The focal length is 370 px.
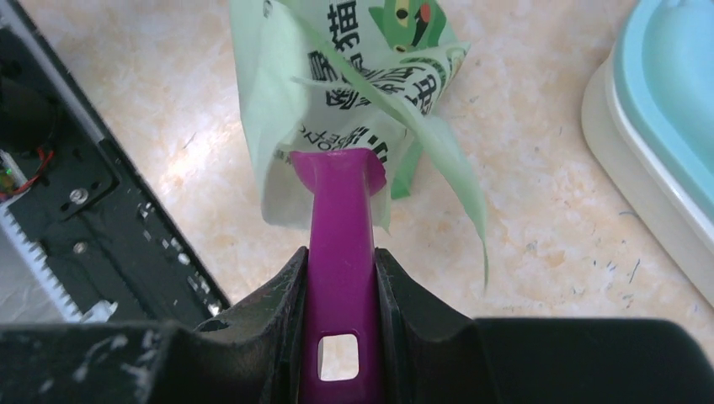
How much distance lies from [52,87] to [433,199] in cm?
40.0

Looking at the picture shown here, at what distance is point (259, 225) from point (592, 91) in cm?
33.0

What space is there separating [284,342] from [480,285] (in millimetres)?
308

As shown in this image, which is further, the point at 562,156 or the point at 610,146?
the point at 562,156

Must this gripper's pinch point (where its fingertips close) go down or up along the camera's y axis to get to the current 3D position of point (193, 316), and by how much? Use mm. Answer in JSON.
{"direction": "down", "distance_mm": 87}

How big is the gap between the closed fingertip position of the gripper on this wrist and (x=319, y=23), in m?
0.11

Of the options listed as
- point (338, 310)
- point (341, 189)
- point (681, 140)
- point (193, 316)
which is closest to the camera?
point (338, 310)

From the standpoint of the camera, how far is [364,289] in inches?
4.33

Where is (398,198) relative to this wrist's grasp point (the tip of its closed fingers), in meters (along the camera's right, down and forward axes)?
(0.044, -0.027, 0.207)

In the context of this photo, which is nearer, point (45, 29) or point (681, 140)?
point (681, 140)

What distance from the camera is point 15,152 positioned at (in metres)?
0.34

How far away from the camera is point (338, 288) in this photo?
0.11m

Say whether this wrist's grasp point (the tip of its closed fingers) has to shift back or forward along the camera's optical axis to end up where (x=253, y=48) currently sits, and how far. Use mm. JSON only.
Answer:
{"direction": "forward", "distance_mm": 23}

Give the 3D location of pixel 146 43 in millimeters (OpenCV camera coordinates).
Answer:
(-217, -166, 370)

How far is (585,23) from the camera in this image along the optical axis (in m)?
0.37

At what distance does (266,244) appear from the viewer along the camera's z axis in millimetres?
354

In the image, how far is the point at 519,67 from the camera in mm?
363

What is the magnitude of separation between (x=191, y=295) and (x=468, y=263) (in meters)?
0.27

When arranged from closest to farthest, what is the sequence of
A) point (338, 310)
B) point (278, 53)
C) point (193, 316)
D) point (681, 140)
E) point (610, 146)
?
point (338, 310) → point (278, 53) → point (681, 140) → point (610, 146) → point (193, 316)

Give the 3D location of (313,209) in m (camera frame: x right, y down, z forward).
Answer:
(-0.015, 0.002, 0.129)

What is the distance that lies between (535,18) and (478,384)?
42.5cm

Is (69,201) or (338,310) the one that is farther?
(69,201)

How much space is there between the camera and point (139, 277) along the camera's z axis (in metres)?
0.35

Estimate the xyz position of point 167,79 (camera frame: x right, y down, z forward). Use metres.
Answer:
(-0.193, -0.127, 0.367)

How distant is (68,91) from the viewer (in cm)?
36.5

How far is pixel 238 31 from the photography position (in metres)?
0.18

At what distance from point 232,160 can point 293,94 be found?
0.22 meters
